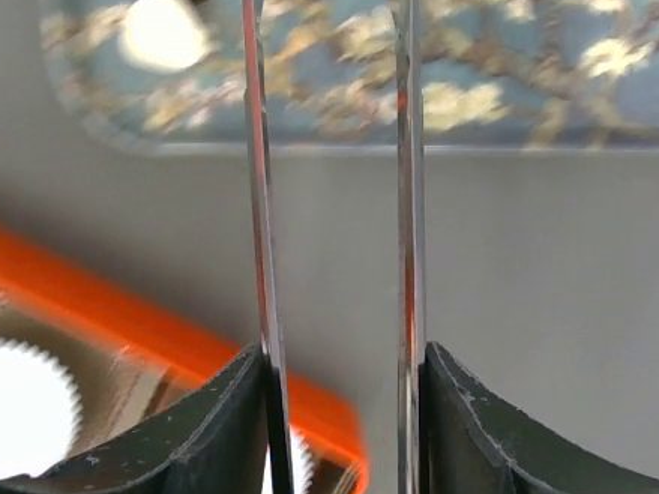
Along the camera's viewing axis, pixel 583,368 is 0.314 meters out.
In this image, the depth of pixel 206,137 is roughly 0.288 meters.
By my estimate, pixel 0,260 is 0.258 meters from the camera.
Comparing how far pixel 32,278 and pixel 284,290 are from the camera, the farther is pixel 284,290.
In camera coordinates, pixel 162,406 has a depth of 0.288 meters.
The picture puts pixel 335,488 at a depth of 0.274 meters.
